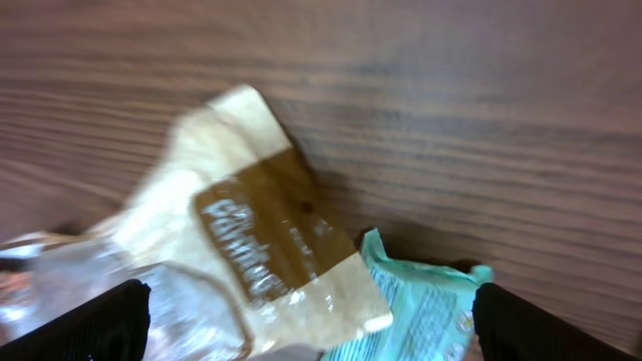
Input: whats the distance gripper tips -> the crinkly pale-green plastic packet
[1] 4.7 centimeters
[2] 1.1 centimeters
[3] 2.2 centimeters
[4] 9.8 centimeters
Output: 4
